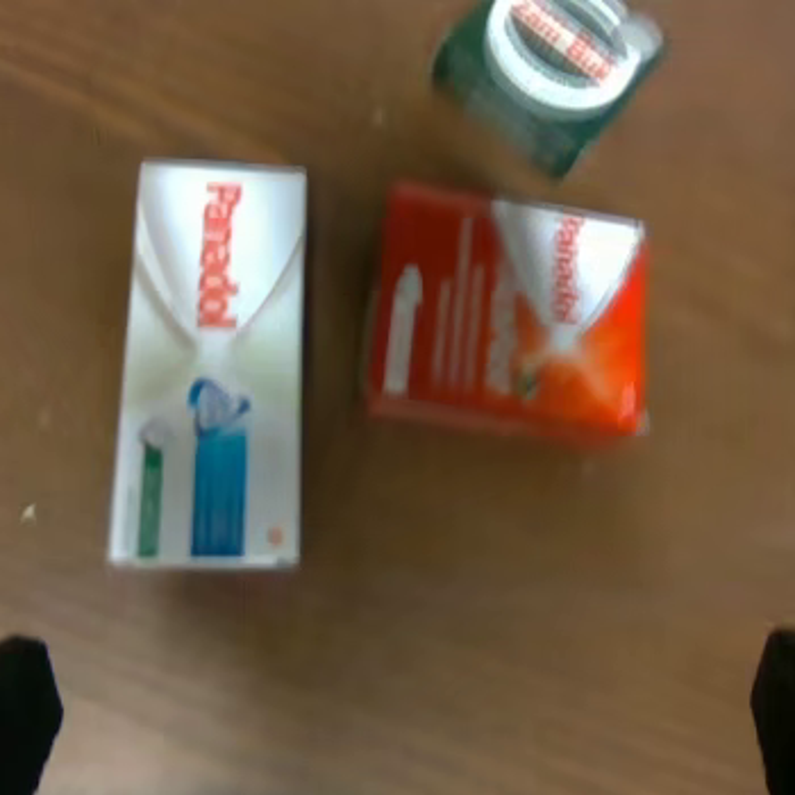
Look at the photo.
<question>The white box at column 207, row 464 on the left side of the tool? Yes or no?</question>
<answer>Yes</answer>
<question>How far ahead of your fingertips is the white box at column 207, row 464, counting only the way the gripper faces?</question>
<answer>About 10.7cm</answer>
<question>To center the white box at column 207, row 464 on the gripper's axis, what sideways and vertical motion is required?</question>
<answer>4.9cm to the left, 3.1cm down</answer>
